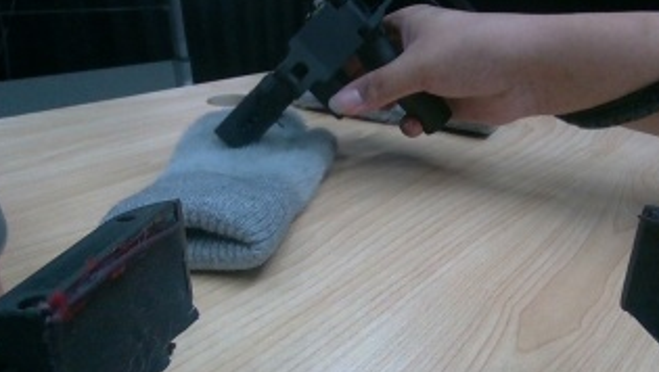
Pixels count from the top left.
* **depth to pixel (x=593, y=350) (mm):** 168
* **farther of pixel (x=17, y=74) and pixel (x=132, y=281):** pixel (x=17, y=74)
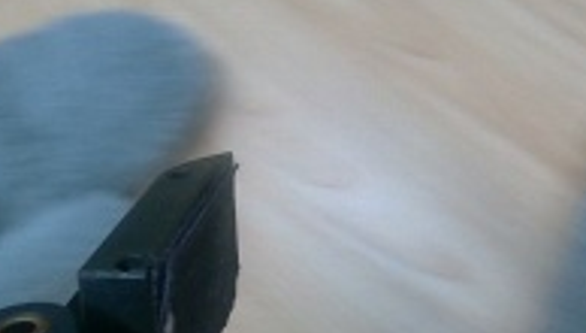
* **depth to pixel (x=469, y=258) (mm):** 207
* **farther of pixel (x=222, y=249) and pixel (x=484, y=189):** pixel (x=484, y=189)
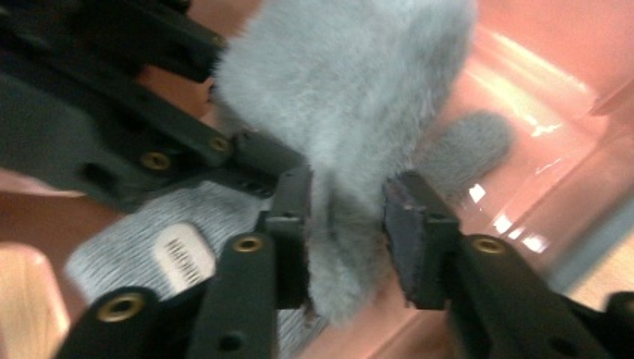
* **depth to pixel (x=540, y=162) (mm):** 156
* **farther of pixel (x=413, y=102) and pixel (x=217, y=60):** pixel (x=217, y=60)
